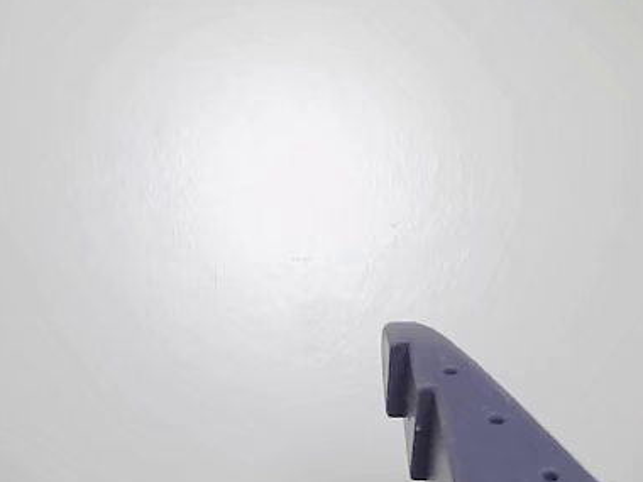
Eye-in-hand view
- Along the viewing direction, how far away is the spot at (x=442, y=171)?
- 23.9cm
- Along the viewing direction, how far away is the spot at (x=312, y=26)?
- 24.8cm
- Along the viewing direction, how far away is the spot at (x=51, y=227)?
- 23.5cm
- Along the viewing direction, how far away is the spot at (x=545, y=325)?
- 23.0cm
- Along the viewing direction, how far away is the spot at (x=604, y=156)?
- 24.1cm
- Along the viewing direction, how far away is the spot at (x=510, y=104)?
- 24.3cm
